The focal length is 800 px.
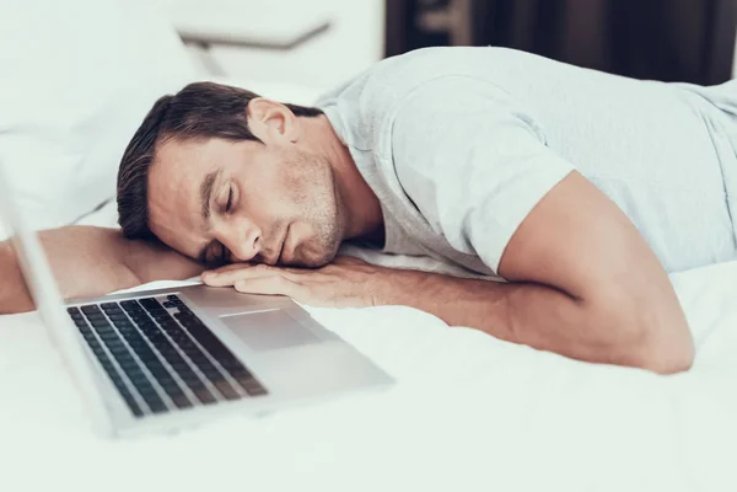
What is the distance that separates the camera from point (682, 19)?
1874mm

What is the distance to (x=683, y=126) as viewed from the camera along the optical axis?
1176 millimetres

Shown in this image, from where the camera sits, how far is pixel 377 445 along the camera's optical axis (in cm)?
64

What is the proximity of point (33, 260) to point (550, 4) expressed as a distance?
1.68 m

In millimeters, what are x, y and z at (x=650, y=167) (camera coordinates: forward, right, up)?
(1110, 393, 109)

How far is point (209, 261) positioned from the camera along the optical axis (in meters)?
1.21

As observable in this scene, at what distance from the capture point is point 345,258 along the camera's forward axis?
4.15ft

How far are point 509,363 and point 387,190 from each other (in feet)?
1.24

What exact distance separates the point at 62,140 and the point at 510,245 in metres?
0.90

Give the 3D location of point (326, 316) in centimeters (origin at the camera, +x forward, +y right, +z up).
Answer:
(100, -5, -9)

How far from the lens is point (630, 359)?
833 millimetres

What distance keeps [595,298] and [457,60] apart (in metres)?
0.38

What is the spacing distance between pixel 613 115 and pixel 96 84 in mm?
937

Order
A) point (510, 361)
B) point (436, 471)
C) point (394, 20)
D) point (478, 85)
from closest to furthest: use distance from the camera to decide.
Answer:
point (436, 471)
point (510, 361)
point (478, 85)
point (394, 20)

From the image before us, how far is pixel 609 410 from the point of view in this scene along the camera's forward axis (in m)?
0.70

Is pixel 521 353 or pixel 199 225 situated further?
pixel 199 225

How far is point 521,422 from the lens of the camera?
2.24 feet

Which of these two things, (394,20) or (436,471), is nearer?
(436,471)

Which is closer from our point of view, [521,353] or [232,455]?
[232,455]

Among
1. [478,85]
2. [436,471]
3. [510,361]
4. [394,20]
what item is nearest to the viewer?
[436,471]

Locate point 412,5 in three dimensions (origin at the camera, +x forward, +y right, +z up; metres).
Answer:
(2.25, 0.12, 0.68)

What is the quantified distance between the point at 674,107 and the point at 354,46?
1279mm

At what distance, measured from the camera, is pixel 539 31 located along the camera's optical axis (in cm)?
209
